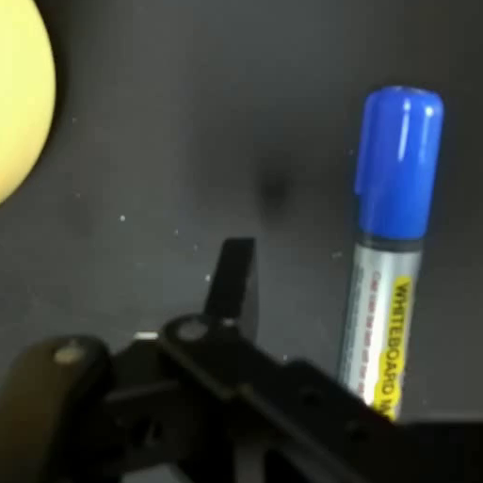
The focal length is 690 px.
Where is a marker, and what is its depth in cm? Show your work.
Location: (403, 110)
Endpoints: (355, 246), (421, 256)
Size in pixels = √((421 - 355)² + (256 - 246)²) = 67 px
Actual size ≈ 1.7 cm
Depth = focal length · actual size / size in pixels = 690 · 1.7 / 67 = 17.5 cm
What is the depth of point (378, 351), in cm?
17.9
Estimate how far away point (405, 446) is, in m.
0.080
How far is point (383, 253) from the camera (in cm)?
17.3
